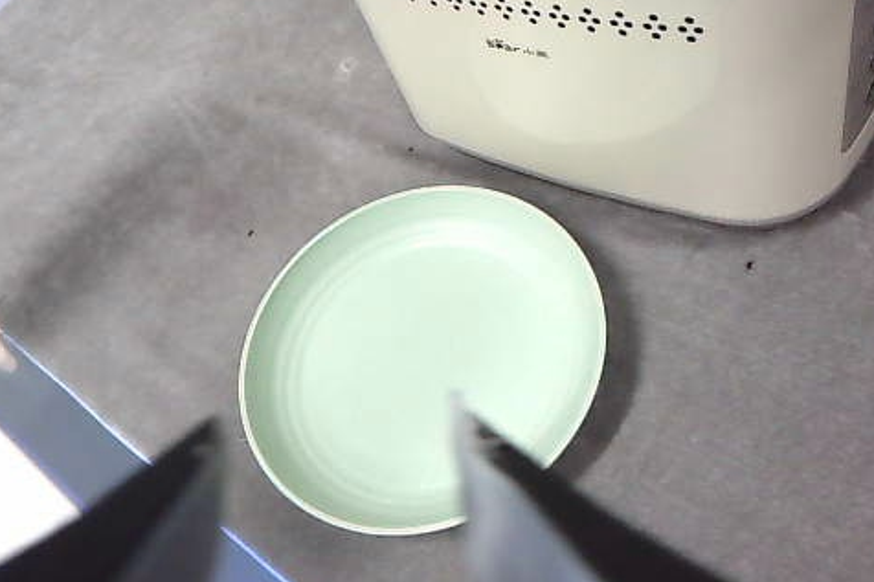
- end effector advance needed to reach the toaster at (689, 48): 20.9 centimeters
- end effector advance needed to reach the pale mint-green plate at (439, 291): 31.3 centimeters
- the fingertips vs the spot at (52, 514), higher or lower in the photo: higher
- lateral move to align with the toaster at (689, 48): 13.0 centimeters right
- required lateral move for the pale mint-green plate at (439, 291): right
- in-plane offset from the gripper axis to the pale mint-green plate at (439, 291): 5.3 centimeters right, then 10.4 centimeters down
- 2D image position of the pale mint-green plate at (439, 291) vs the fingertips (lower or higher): higher
